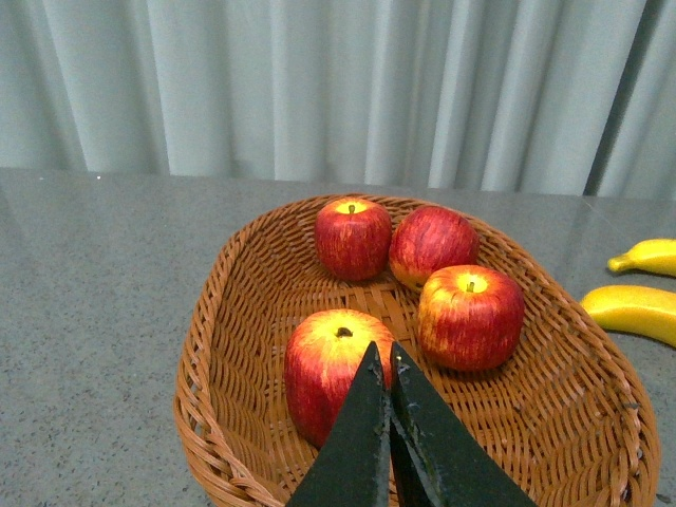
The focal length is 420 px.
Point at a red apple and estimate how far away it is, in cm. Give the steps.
Pixel: (330, 342)
Opposite edges: (288, 404), (381, 322)
Span in pixels = √((381 - 288)² + (404 - 322)²) = 124 px
Physical span ≈ 6.9 cm
Depth = focal length × physical span / span in pixels = 420 × 6.9 / 124 = 23.4 cm
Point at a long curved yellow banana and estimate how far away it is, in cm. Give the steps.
Pixel: (625, 308)
Opposite edges: (626, 331), (637, 286)
Span in pixels = √((637 - 626)² + (331 - 286)²) = 46 px
Physical span ≈ 4.0 cm
Depth = focal length × physical span / span in pixels = 420 × 4.0 / 46 = 36.5 cm
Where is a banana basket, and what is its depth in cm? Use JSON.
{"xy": [562, 416], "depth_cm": 23.5}
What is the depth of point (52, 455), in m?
0.24
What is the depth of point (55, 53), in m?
0.61
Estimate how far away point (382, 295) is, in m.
0.37
